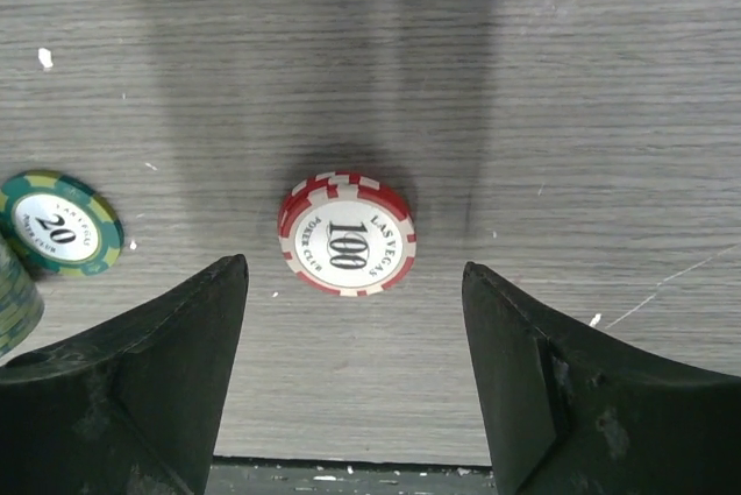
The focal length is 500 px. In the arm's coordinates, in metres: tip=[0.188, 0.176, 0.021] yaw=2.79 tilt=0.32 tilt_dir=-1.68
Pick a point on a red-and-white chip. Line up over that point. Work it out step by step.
Red-and-white chip: pixel (346, 221)
Spot straight below the gripper: (352, 265)
Error right in the image ≈ -0.002 m
Error up in the image ≈ 0.016 m
Image right, in the arm's axes = (cos(yaw), sin(yaw)) = (cos(2.79), sin(2.79)) = (-0.939, 0.344)
Image up, in the arm's axes = (-sin(yaw), cos(yaw)) = (-0.344, -0.939)
Move = error right × image right + error up × image up = -0.002 × (-0.939, 0.344) + 0.016 × (-0.344, -0.939) = (-0.004, -0.016) m
Target = tip + move = (0.188, 0.176) + (-0.004, -0.016) = (0.184, 0.160) m
Distance to move = √((-0.004)² + (-0.016)²) = 0.016 m
Already lined up (within 0.02 m)? 0.016 < 0.02, so yes
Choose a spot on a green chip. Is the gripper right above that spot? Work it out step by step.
Green chip: pixel (58, 221)
Spot straight below the gripper: (352, 265)
Error right in the image ≈ -0.094 m
Error up in the image ≈ 0.008 m
Image right, in the arm's axes = (cos(yaw), sin(yaw)) = (cos(2.79), sin(2.79)) = (-0.939, 0.344)
Image up, in the arm's axes = (-sin(yaw), cos(yaw)) = (-0.344, -0.939)
Move = error right × image right + error up × image up = -0.094 × (-0.939, 0.344) + 0.008 × (-0.344, -0.939) = (0.086, -0.040) m
Target = tip + move = (0.188, 0.176) + (0.086, -0.040) = (0.274, 0.136) m
Distance to move = √(0.086² + (-0.040)²) = 0.095 m
Lined up (within 0.02 m)? 0.095 ≥ 0.02, so no
